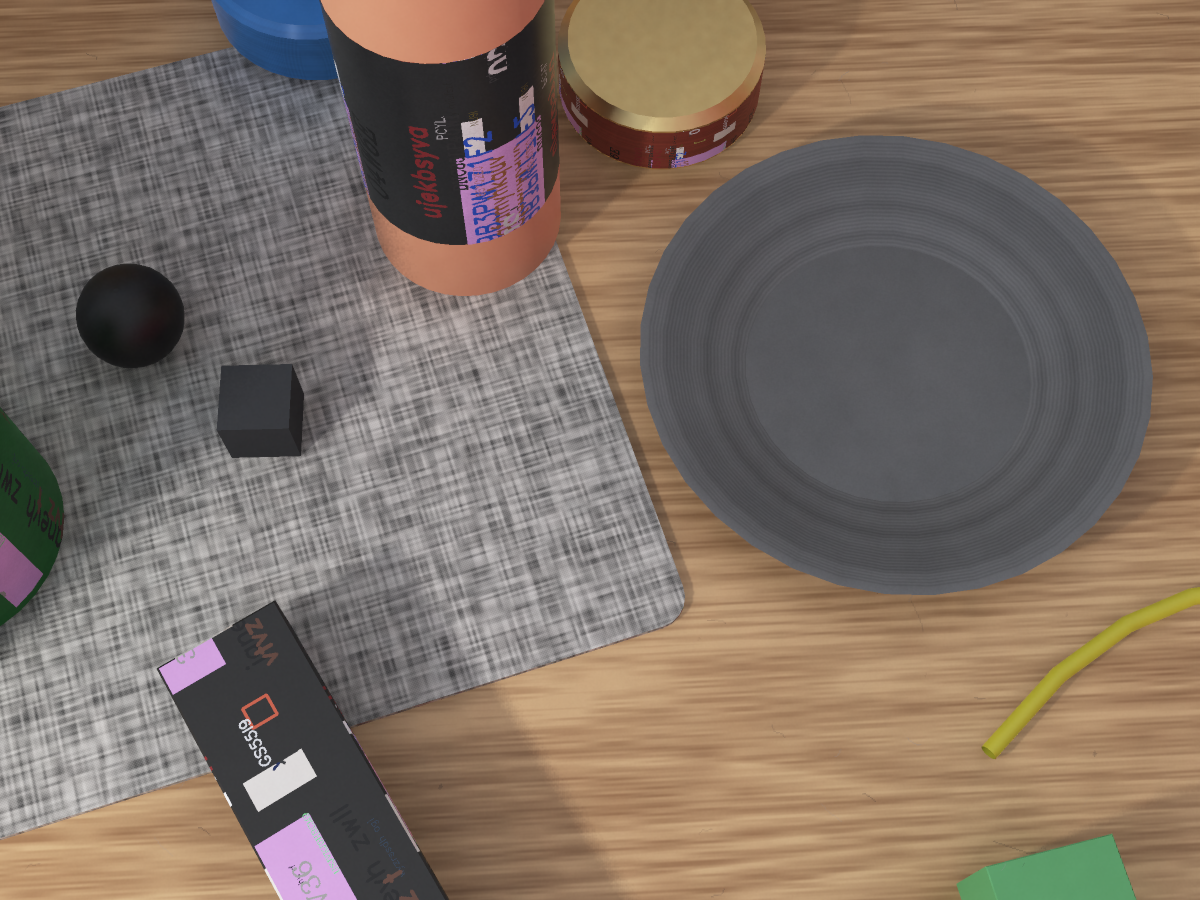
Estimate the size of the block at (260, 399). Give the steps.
True size ~ 3.5 cm
Opposite edges: (260, 365), (260, 456)
Size in the image = 456 - 365 = 91 px
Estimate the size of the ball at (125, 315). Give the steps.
True size ~ 3.9 cm
Opposite edges: (76, 315), (184, 315)
Size in the image = 184 - 76 = 108 px
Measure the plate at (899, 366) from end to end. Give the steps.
True size ~ 19.4 cm
Opposite edges: (665, 250), (1126, 480)
Size in the image = sqrt((1126 - 665)**2 + (480 - 250)**2) = 515 px
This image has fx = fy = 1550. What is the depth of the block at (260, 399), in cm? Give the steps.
Distance from the camera = focal length * true size / size in the image = 1550 * 3.5 / 91 = 59.6 cm
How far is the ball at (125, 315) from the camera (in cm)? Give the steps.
Distance from the camera = focal length * true size / size in the image = 1550 * 3.9 / 108 = 56.0 cm
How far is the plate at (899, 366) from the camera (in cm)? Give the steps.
Distance from the camera = focal length * true size / size in the image = 1550 * 19.4 / 515 = 58.4 cm
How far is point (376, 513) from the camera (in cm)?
58.2
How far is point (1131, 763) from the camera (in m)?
0.55
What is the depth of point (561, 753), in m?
0.55
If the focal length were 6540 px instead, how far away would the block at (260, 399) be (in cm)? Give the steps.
Distance from the camera = focal length * true size / size in the image = 6540 * 3.5 / 91 = 251.5 cm
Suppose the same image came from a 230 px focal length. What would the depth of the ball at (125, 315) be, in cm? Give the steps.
Distance from the camera = focal length * true size / size in the image = 230 * 3.9 / 108 = 8.3 cm
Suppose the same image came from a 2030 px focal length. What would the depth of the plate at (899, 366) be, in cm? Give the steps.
Distance from the camera = focal length * true size / size in the image = 2030 * 19.4 / 515 = 76.5 cm
